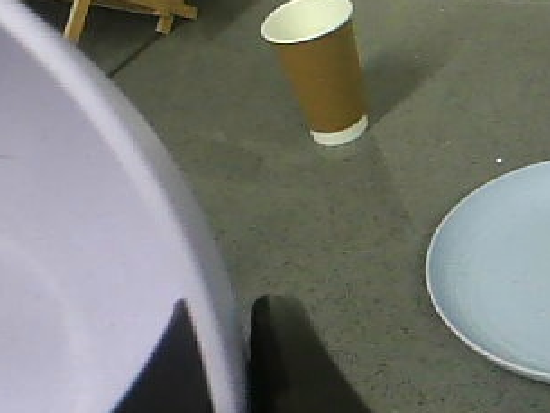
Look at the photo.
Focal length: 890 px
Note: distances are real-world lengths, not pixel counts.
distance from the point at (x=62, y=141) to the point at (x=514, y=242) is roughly 55.4 cm
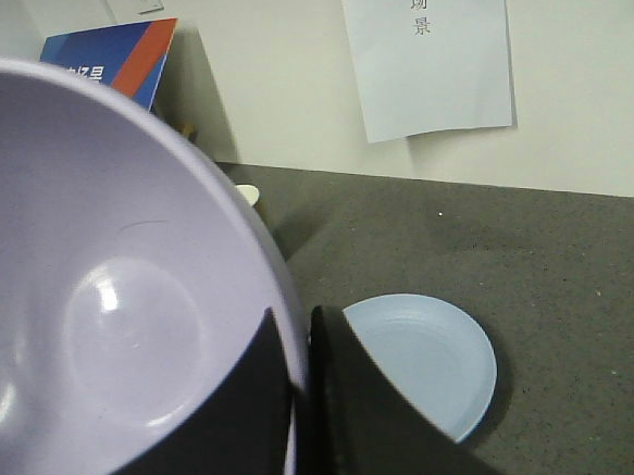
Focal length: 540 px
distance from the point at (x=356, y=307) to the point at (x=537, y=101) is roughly 36.9 cm
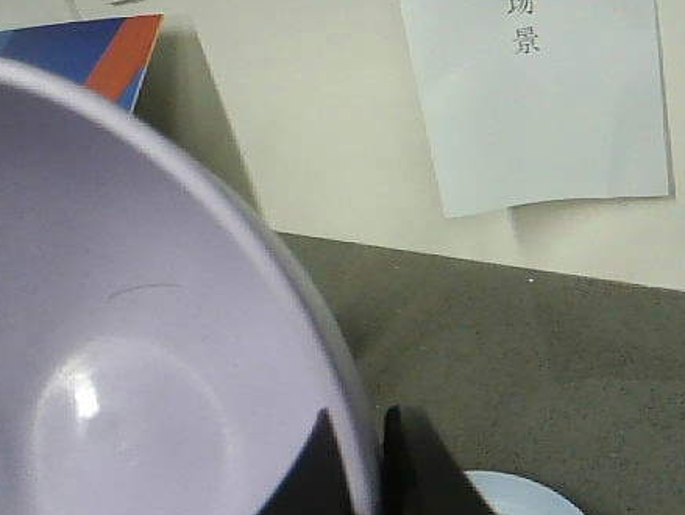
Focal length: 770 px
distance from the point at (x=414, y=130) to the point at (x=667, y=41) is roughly 29.8 cm
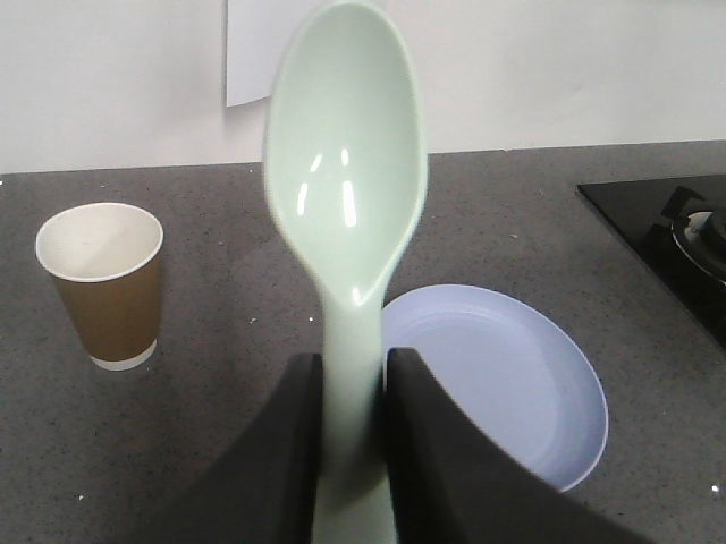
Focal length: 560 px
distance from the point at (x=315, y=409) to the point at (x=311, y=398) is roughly 0.4 cm
